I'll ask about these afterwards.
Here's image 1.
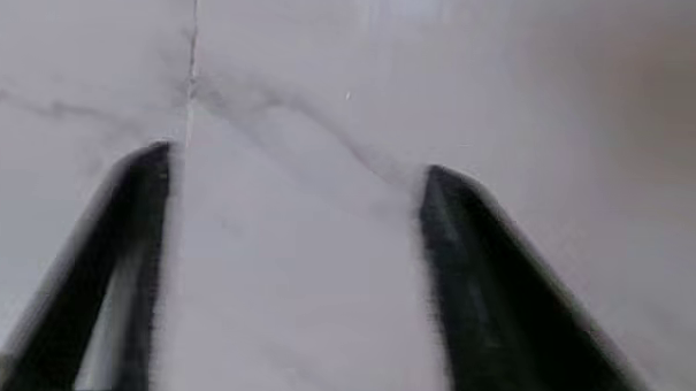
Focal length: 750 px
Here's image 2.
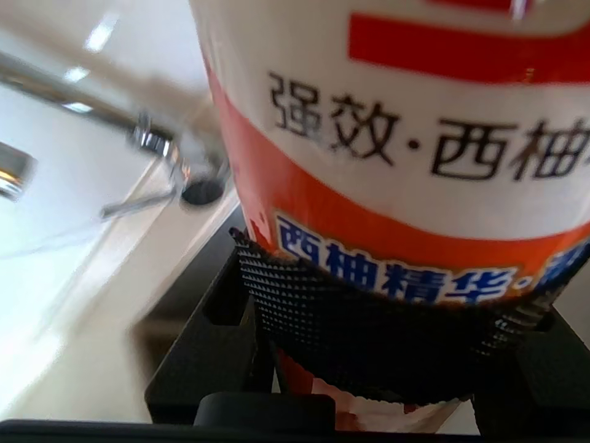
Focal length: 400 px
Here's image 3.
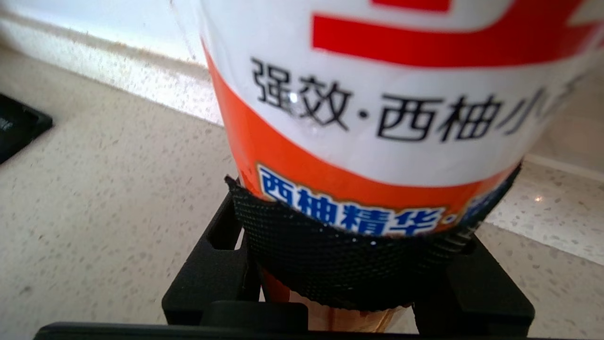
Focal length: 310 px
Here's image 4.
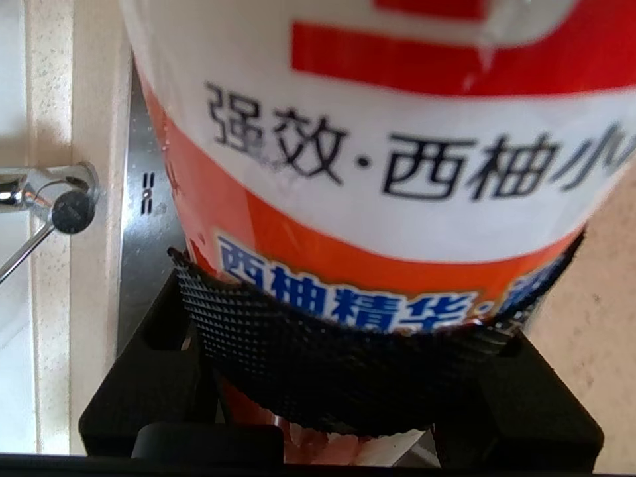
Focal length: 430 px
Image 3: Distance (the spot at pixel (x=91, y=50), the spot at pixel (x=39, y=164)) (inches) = 4.4
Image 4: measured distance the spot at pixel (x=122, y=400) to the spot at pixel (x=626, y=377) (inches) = 9.1
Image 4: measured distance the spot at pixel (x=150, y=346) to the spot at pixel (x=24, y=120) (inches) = 18.2
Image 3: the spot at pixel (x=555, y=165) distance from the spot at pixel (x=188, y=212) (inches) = 8.3
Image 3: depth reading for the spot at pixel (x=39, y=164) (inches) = 9.6
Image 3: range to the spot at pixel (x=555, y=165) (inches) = 5.9
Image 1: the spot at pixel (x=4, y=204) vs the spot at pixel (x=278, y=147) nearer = spot at pixel (x=278, y=147)
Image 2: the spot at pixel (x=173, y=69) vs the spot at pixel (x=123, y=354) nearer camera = spot at pixel (x=173, y=69)
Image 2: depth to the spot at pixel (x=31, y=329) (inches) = 24.4
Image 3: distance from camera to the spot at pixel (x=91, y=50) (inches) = 11.1
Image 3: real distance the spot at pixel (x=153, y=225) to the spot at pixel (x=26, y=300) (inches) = 2.9
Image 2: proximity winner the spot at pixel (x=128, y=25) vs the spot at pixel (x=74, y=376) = spot at pixel (x=128, y=25)
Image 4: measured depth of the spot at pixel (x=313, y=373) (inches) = 2.8
